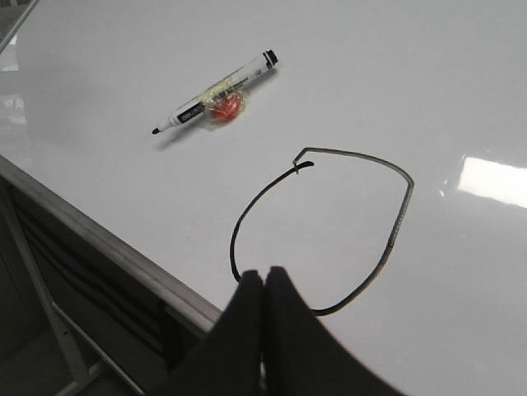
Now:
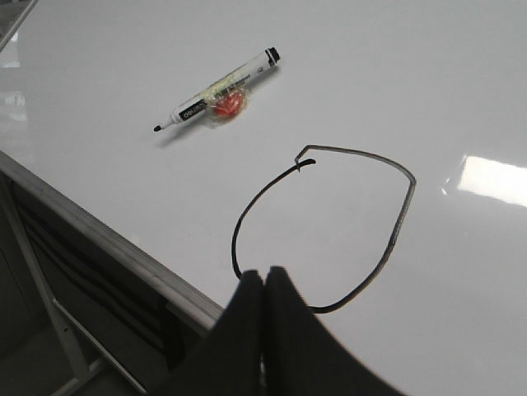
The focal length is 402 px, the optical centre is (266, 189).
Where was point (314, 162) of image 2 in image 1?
[312, 164]
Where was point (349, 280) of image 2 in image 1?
[348, 282]
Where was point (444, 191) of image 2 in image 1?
[442, 193]
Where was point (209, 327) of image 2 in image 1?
[208, 329]
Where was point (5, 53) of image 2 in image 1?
[3, 56]
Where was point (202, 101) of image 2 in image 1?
[201, 103]
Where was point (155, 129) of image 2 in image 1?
[153, 132]
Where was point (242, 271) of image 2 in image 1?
[241, 273]
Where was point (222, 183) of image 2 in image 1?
[221, 185]
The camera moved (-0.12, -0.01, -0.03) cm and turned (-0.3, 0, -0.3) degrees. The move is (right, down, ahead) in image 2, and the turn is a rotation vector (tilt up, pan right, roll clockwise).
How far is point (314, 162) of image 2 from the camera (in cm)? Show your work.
In image 1: (312, 164)
Lens distortion: small
Corrected for the turn = (312, 164) rotated by (0.3, 0, 0.3) degrees = (312, 162)
Disparity in x = 312 − 314 = -2 px, too small to triangulate
Depth by eye ≈ 33.2 cm
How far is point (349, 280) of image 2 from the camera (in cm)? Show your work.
In image 1: (348, 282)
Lens distortion: small
Corrected for the turn = (348, 282) rotated by (0.3, 0, 0.3) degrees = (347, 280)
Disparity in x = 347 − 349 = -2 px, too small to triangulate
Depth by eye ≈ 28.6 cm
